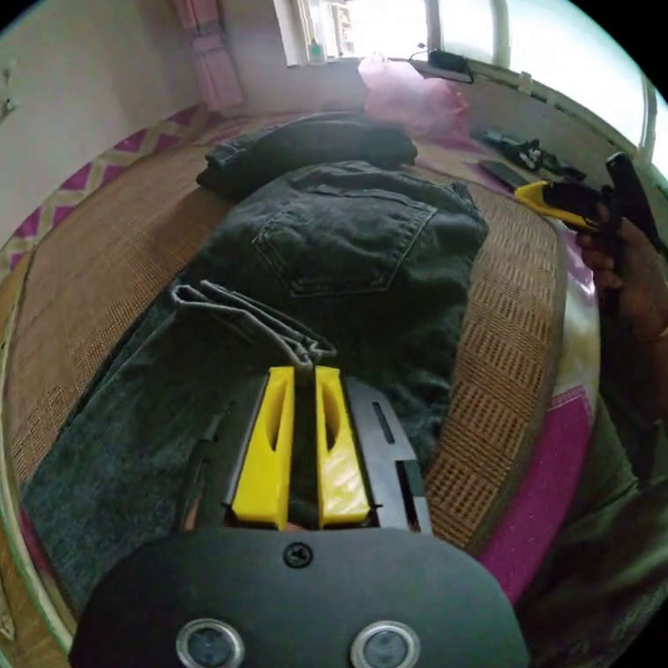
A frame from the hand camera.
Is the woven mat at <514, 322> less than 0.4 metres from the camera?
Yep.

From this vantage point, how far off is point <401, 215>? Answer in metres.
About 0.297 metres.

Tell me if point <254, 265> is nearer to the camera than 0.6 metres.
Yep.

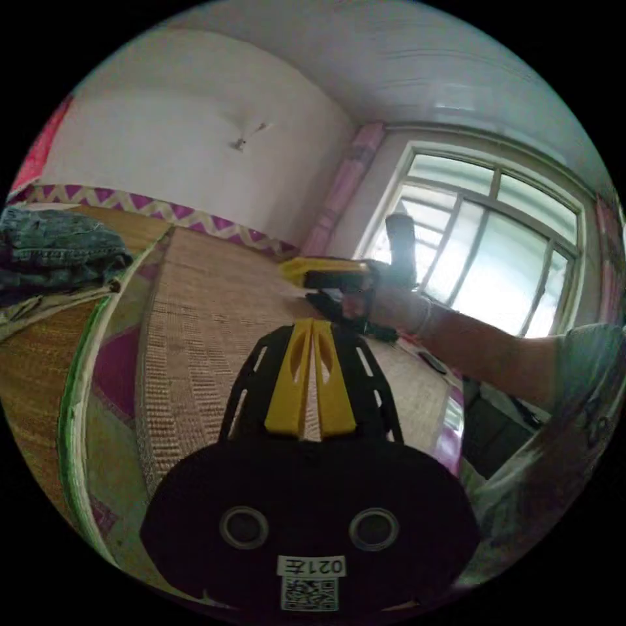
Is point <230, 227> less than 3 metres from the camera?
Yep.

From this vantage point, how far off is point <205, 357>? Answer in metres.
About 0.272 metres.

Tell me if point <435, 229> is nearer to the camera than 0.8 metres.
Nope.

